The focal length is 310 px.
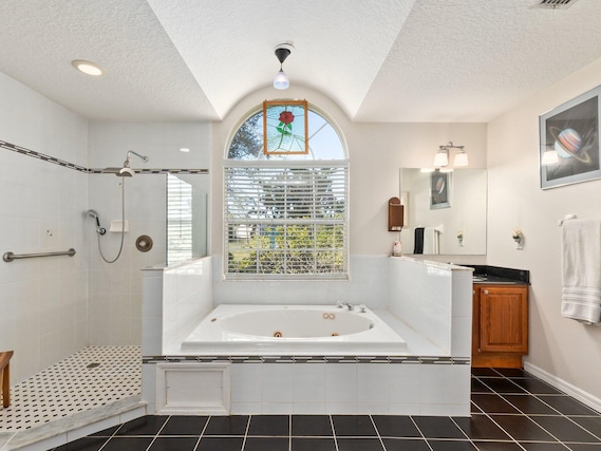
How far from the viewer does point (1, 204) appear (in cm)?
221

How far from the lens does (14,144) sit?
7.56 ft

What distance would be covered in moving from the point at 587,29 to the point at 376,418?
2.73 meters

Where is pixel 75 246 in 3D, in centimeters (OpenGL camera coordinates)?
(-218, -20, -295)

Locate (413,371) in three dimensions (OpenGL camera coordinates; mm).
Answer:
(763, -989, -2135)

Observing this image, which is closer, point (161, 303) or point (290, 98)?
point (161, 303)

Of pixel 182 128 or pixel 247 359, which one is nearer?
pixel 247 359

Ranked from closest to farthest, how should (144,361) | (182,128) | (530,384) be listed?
(144,361), (530,384), (182,128)

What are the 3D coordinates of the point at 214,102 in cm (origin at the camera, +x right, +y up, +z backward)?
(-79, 113, -286)

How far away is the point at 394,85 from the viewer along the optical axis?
2.52 meters

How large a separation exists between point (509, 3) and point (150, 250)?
3.32m

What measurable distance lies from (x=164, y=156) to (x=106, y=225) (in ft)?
2.98

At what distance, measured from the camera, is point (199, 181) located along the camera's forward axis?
3.16 m

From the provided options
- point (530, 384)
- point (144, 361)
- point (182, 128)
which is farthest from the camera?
point (182, 128)

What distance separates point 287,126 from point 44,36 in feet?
6.70

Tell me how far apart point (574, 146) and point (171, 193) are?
10.2ft

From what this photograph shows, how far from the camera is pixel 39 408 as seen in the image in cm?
195

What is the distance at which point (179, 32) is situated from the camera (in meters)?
1.92

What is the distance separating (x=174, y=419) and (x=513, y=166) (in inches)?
140

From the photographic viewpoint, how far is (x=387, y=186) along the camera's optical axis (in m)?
3.31

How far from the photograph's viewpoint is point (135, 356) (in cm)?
283

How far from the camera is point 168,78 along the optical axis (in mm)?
2332

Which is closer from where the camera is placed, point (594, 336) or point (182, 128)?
point (594, 336)
